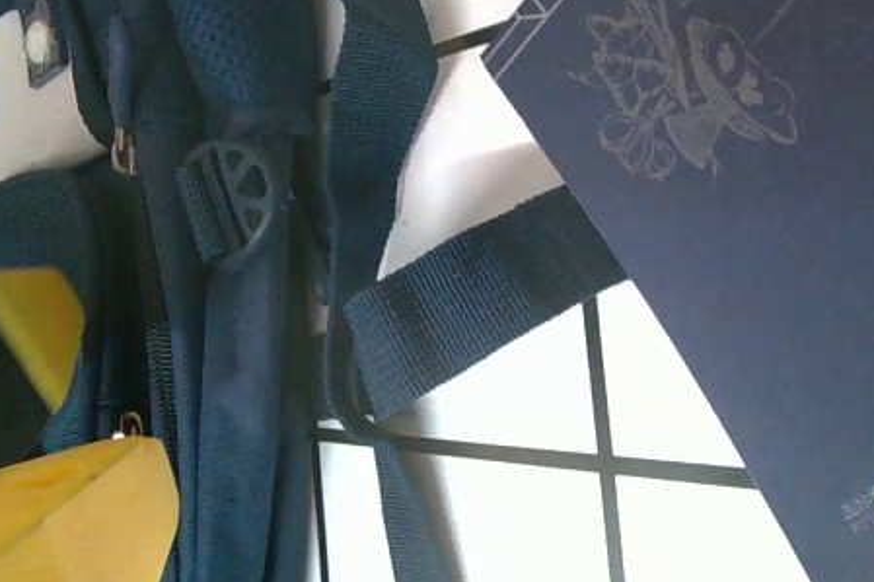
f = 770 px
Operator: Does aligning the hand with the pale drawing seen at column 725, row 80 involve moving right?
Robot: Yes
